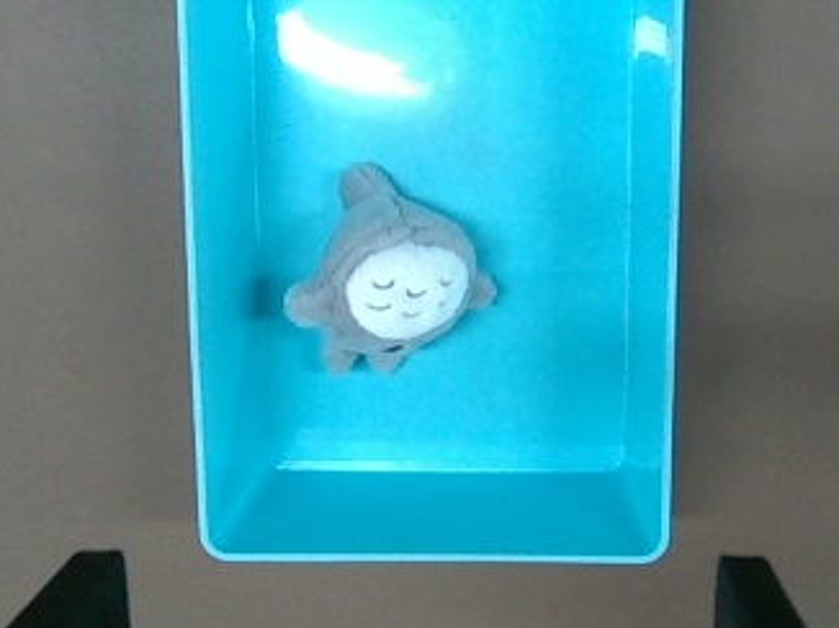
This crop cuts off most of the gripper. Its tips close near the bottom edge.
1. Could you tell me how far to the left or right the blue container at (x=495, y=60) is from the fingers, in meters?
right: 0.016 metres
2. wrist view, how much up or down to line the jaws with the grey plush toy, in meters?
up: 0.006 metres
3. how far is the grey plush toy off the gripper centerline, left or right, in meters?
left: 0.038 metres
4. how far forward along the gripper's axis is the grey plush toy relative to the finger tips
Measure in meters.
0.360 metres
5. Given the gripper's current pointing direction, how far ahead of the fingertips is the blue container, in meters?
0.426 metres
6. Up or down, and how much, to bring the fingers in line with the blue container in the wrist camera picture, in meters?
up: 0.128 metres
